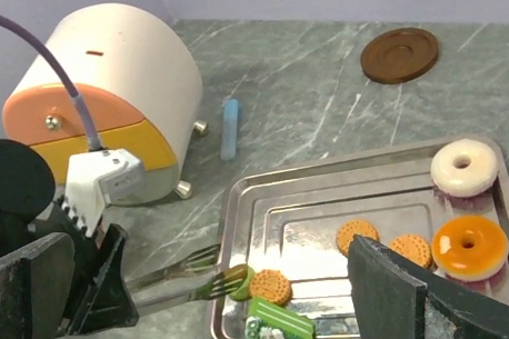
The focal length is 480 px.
With the photo rotated by two full turns, is the green treat near (282,319) to the right or left of the orange treat near (469,243)? left
Suppose the picture is spun 180°: on which side of the green treat near (282,319) does the orange treat near (469,243) land, left or right? left
Viewed upside down, would the green treat near (282,319) look lower in the photo than the orange treat near (469,243)? no
If rows were numbered upward starting from the bottom edge, which of the orange treat near (469,243) or the green treat near (282,319) would be in a higher-numbered row? the orange treat
